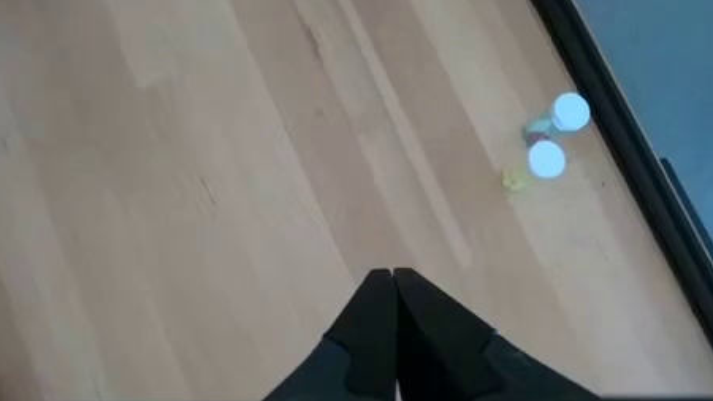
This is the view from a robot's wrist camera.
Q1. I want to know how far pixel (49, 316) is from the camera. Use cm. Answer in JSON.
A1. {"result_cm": 36.7}

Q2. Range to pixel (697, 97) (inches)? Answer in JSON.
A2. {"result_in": 54.8}

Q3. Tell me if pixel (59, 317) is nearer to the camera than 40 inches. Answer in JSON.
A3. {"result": true}

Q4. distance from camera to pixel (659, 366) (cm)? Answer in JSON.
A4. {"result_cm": 40.2}

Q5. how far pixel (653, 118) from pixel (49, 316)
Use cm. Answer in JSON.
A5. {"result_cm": 145.0}

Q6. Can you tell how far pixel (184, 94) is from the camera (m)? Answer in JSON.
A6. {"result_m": 0.406}

